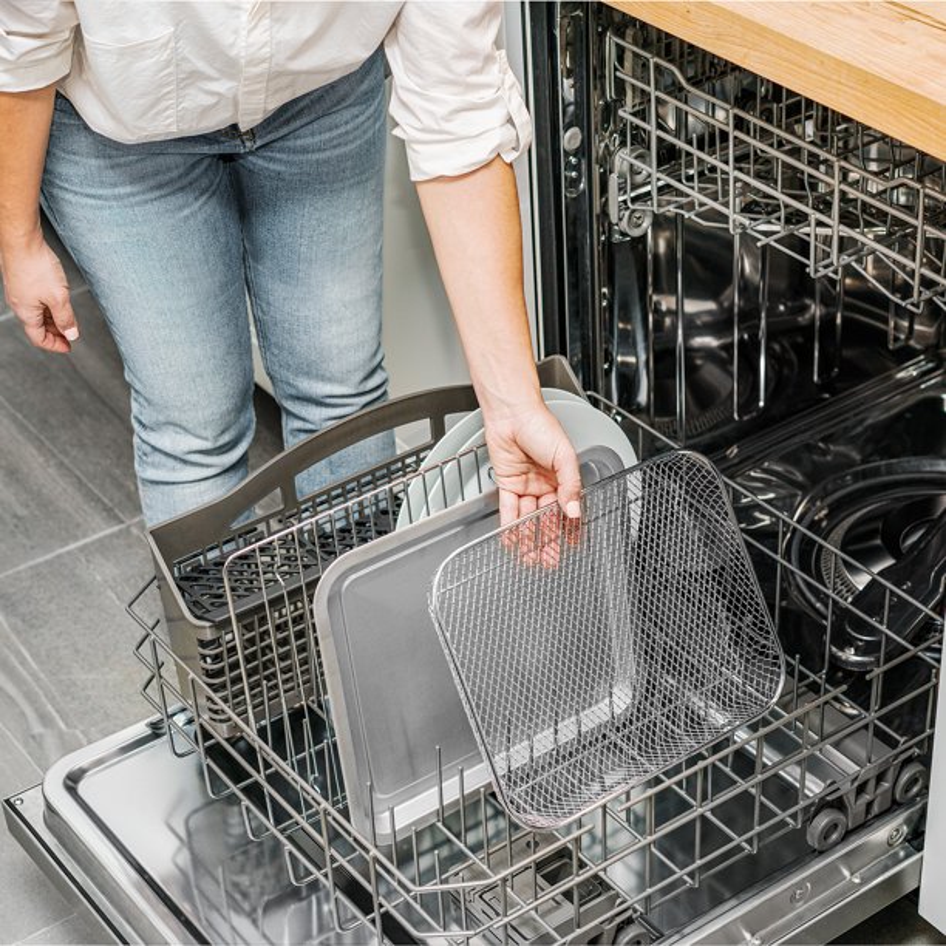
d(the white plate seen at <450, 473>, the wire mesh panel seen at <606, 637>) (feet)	0.7
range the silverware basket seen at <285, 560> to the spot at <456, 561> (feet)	0.7
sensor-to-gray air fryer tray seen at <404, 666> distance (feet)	6.9
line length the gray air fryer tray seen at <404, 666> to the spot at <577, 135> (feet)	1.9
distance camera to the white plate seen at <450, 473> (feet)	7.1
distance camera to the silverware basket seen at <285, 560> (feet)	7.1
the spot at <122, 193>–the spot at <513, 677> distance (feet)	1.8
